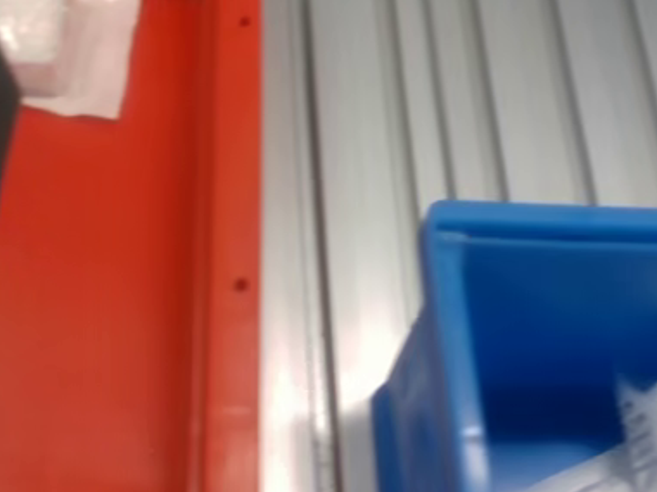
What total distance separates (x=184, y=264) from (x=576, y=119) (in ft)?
0.618

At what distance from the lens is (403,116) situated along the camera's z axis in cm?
45.6

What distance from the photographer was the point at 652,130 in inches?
18.55

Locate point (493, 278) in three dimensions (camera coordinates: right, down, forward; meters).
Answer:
(0.049, 0.010, 0.309)

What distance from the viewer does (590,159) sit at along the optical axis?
1.505 ft

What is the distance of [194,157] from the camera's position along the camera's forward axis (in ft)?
1.406

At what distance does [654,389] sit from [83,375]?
20.3 centimetres

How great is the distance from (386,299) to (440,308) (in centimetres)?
13.3

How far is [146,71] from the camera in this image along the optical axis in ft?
1.459

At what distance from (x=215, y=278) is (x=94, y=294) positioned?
9.2 centimetres

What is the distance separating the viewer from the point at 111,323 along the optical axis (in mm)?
393

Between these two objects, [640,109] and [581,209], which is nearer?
[581,209]

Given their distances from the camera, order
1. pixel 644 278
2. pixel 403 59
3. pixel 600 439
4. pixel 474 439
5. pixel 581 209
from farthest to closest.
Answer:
pixel 403 59
pixel 600 439
pixel 644 278
pixel 581 209
pixel 474 439

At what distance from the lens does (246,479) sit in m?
0.294

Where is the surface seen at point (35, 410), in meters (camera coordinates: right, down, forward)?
(-0.101, 0.057, 0.375)

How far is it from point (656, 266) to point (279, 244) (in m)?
0.162

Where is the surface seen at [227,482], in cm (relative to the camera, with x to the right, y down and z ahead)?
(-2.8, 6.5, 29.3)

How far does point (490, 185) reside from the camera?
17.53 inches

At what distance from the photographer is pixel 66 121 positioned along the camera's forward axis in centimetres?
42.8

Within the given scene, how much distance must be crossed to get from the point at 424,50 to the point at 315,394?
17.1 centimetres

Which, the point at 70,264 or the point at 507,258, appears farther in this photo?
the point at 70,264

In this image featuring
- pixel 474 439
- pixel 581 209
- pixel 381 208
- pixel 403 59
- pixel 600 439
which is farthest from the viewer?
pixel 403 59

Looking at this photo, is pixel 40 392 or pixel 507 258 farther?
pixel 40 392
